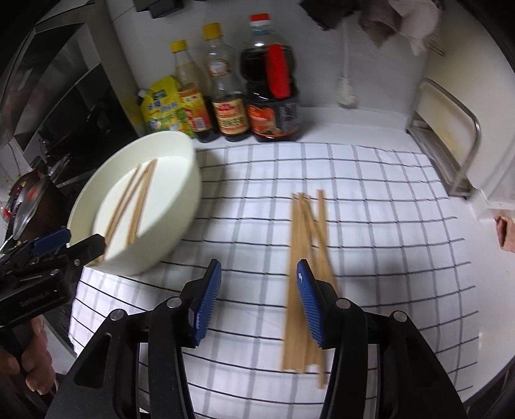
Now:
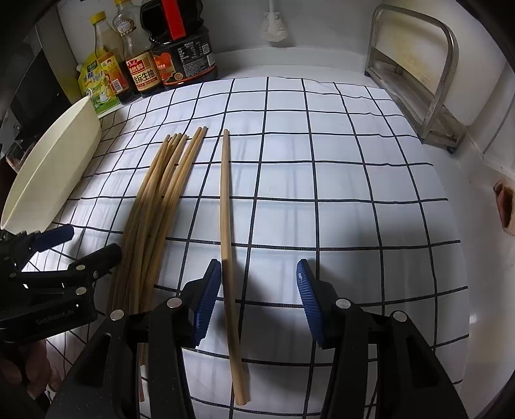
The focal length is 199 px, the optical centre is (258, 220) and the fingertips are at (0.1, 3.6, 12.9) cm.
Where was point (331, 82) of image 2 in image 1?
[392, 151]
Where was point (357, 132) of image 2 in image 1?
[415, 198]
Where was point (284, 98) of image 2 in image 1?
[369, 169]
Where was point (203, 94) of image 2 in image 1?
[307, 156]
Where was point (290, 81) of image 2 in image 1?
[368, 151]
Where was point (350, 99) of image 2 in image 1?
[408, 168]
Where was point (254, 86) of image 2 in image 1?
[346, 154]
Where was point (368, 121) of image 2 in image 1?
[420, 188]
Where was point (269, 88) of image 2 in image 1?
[359, 158]
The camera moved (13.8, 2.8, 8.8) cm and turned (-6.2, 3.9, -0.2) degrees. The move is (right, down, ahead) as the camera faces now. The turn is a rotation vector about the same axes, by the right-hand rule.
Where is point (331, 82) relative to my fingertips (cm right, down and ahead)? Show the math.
Same point in image 1: (392, 151)
Lens distortion: too large to triangulate
Estimated depth ≈ 21.6 cm
Right of the camera ≈ 10.2 cm
Down from the camera ≈ -19.3 cm
From the fingertips = (right, down, depth) - fingertips = (10.2, -19.3, 21.6) - (0.1, 3.6, 12.9) = (10.1, -22.9, 8.7) cm
Between the fingers? no
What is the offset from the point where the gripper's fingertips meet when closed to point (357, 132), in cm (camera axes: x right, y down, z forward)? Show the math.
Same point in image 1: (415, 198)
Lens distortion: too large to triangulate
Estimated depth ≈ 17.1 cm
Right of the camera ≈ 10.1 cm
Down from the camera ≈ -9.0 cm
From the fingertips = (right, down, depth) - fingertips = (10.1, -9.0, 17.1) - (0.1, 3.6, 12.9) = (10.0, -12.6, 4.2) cm
Between the fingers? no
